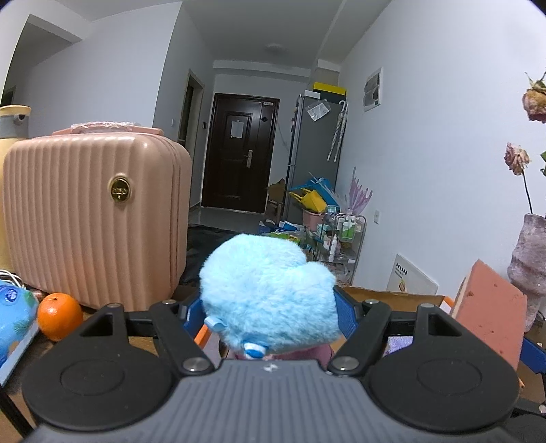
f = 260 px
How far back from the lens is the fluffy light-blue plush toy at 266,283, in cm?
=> Approx. 12.6 centimetres
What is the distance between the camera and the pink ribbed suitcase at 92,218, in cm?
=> Approx. 24.0 centimetres
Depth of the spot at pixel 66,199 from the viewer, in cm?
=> Approx. 23.1 centimetres
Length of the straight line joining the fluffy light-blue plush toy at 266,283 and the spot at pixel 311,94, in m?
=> Approx. 2.963 metres
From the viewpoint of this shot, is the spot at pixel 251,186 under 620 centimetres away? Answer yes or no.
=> Yes
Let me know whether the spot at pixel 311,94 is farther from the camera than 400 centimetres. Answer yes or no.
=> No
